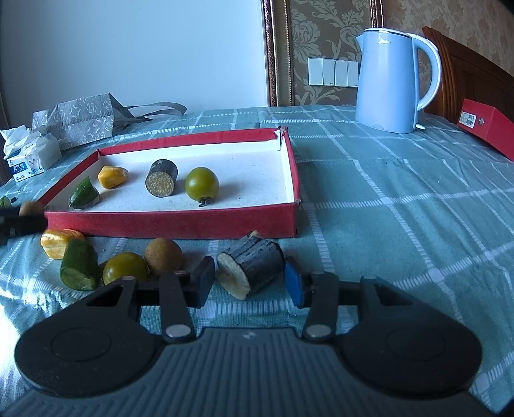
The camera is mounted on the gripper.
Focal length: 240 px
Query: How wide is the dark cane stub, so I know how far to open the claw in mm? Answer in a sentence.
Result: To fit around the dark cane stub, the fingers should spread 30 millimeters.
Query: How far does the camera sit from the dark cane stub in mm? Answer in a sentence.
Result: The z-distance from the camera to the dark cane stub is 126 millimeters.
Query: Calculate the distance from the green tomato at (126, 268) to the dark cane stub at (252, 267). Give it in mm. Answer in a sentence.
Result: The straight-line distance between the green tomato and the dark cane stub is 86 millimeters.
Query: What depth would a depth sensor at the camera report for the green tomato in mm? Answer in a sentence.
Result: Relative to the camera, the green tomato sits at a depth of 141 millimeters.
